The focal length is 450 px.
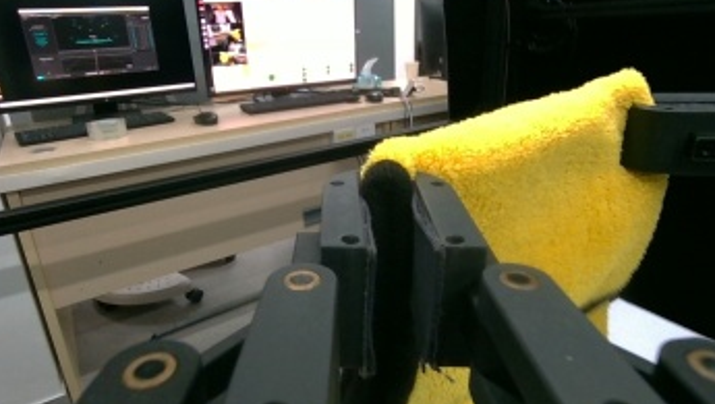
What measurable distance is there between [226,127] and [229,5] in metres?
0.502

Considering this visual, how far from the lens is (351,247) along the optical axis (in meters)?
0.080

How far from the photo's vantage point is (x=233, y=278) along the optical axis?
1927mm

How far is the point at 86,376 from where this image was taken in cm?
140.3

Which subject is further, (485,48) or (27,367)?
(485,48)

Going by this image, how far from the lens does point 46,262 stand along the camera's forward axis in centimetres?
116.3

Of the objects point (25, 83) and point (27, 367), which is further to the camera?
point (25, 83)

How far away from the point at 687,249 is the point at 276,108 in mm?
1306

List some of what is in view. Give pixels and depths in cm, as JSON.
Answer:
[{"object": "towel", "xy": [541, 175], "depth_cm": 14.6}, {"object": "wooden desk", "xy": [210, 143], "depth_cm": 127.0}]

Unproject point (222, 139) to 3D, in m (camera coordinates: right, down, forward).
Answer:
(-0.394, -0.182, 1.291)

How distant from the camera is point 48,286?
1.182 meters

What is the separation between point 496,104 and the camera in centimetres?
145.1

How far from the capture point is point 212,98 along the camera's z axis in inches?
64.56

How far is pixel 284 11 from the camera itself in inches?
64.28

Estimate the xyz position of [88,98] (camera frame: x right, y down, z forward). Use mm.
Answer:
(-888, -341, 1426)

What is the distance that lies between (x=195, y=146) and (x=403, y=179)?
1.248m

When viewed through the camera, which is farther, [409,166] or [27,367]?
[27,367]
